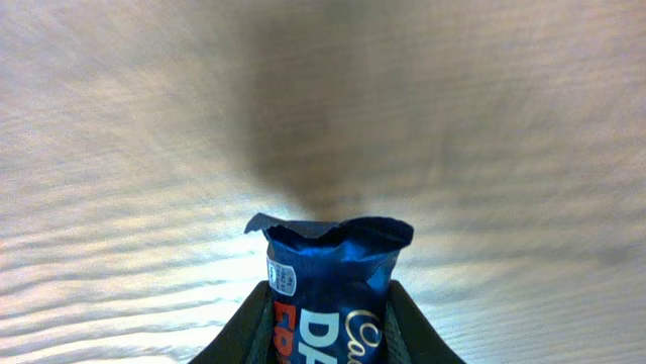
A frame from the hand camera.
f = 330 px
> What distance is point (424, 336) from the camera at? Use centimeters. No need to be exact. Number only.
6
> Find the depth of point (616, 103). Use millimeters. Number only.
154
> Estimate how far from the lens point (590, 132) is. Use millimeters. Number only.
155
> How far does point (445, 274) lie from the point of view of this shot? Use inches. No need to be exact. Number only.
6
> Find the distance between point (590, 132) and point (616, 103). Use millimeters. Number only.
17
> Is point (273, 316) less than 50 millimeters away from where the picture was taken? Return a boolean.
False
